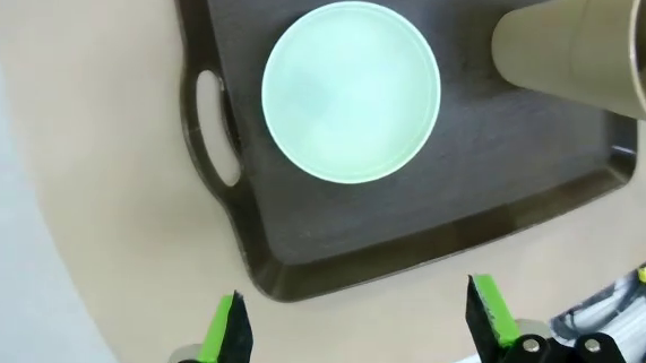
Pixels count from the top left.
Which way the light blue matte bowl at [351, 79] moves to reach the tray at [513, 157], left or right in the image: right.
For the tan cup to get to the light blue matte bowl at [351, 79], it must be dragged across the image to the left.
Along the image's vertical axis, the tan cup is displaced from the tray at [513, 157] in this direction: up.
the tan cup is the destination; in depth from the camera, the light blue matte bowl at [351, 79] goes closer
